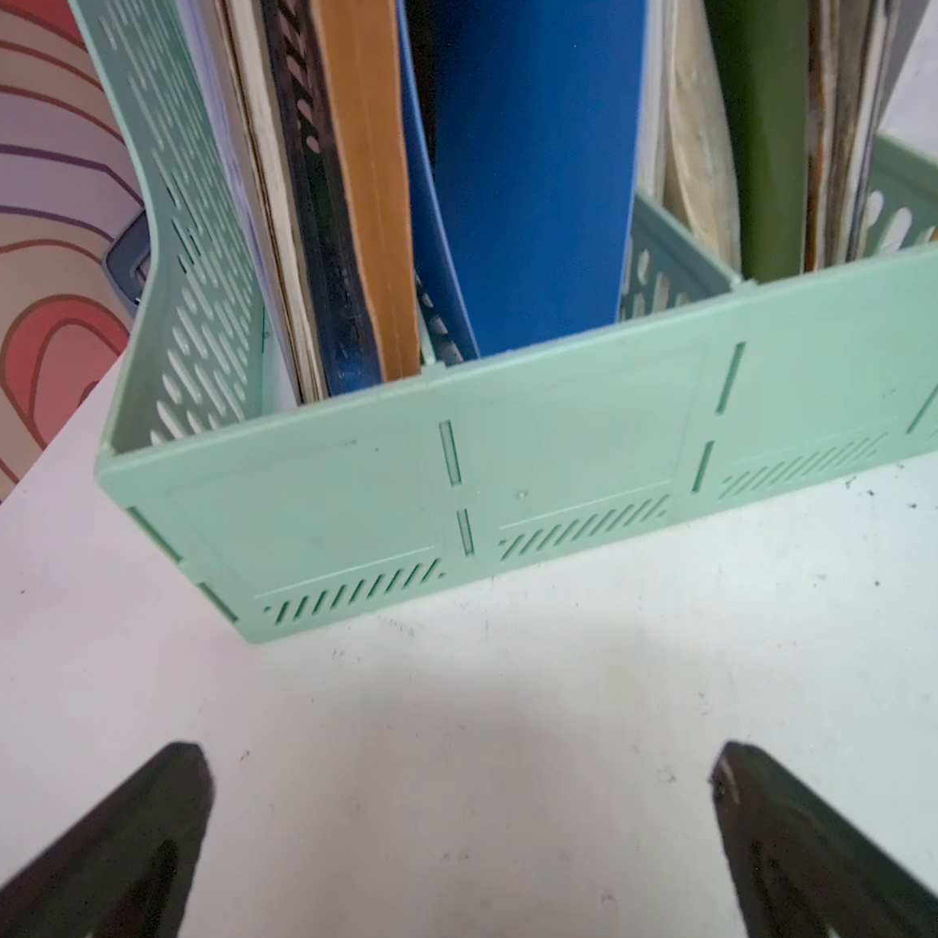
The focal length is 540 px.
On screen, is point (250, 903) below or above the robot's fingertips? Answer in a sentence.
Point (250, 903) appears below the robot's fingertips in the image.
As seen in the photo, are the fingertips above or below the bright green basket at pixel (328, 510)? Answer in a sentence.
In the photo, the fingertips are below the bright green basket at pixel (328, 510).
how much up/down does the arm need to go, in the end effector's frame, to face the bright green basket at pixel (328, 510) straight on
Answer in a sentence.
The up/down move of the end effector in its own frame that lines it up with the bright green basket at pixel (328, 510) is 11 millimeters up.
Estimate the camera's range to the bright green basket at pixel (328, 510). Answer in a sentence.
The camera is separated from the bright green basket at pixel (328, 510) by 150 millimeters.
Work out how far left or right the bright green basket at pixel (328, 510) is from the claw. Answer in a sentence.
With respect to the gripper tips, the lateral displacement of the bright green basket at pixel (328, 510) is 35 millimeters to the left.
